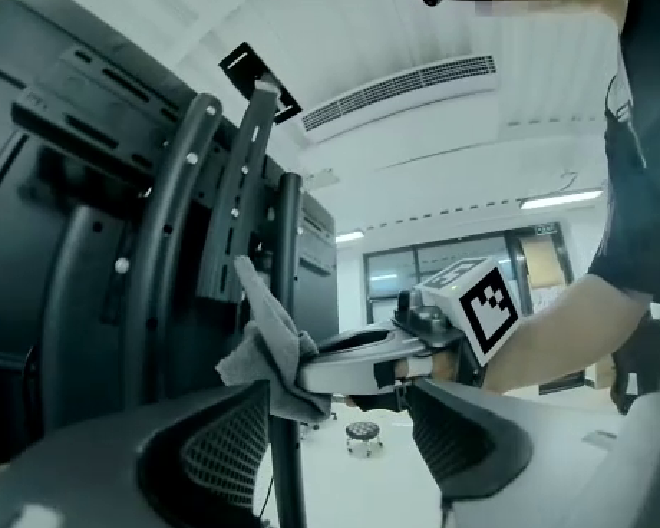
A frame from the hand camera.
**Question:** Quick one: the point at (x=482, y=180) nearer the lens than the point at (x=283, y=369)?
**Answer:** no

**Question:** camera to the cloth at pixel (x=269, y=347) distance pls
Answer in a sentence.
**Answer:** Seen from the camera, the cloth at pixel (x=269, y=347) lies at a depth of 14.4 cm.

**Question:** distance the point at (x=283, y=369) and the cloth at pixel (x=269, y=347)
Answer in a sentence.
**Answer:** The segment joining the point at (x=283, y=369) and the cloth at pixel (x=269, y=347) has a length of 1.9 cm.

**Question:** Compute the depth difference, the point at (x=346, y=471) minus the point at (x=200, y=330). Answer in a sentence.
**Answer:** Along the optical axis, the point at (x=346, y=471) lies beyond the point at (x=200, y=330) by 107.5 cm.

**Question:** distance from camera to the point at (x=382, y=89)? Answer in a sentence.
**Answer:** The distance between the lens and the point at (x=382, y=89) is 121.5 cm.

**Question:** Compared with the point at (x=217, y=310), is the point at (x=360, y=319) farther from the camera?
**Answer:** yes

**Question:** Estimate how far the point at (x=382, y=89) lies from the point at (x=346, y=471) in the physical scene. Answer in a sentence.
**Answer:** Between the point at (x=346, y=471) and the point at (x=382, y=89), the distance is 292.4 cm.

